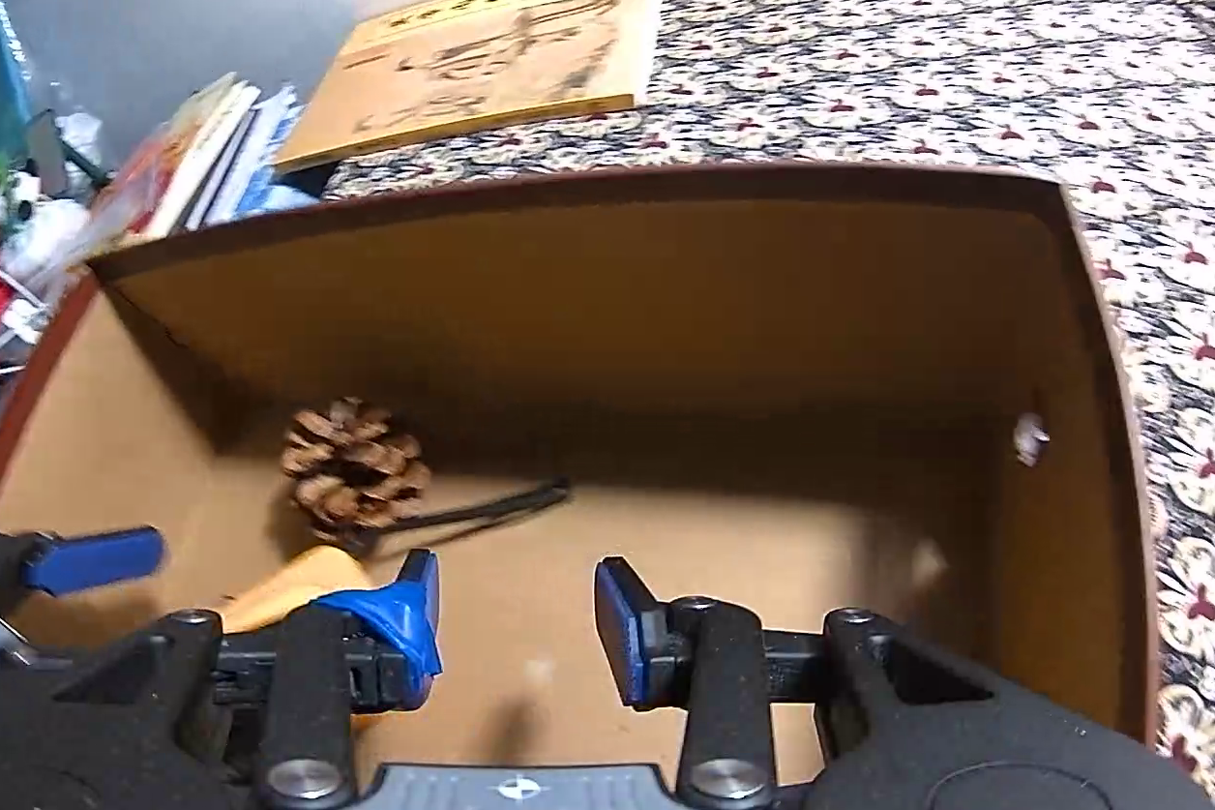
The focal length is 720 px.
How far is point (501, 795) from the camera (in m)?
0.06
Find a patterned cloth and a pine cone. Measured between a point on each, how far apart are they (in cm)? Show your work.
Patterned cloth: pixel (1088, 82), depth ~ 26.1 cm
Pine cone: pixel (357, 471), depth ~ 24.4 cm
Offset across the image ~ 39.8 cm
Depth offset = 26.1 - 24.4 = 1.7 cm
Distance = sqrt(offset across the image**2 + depth offset**2) = sqrt(39.8**2 + 1.7**2) = 39.8 cm
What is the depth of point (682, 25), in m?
0.40
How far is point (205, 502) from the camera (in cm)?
30.0
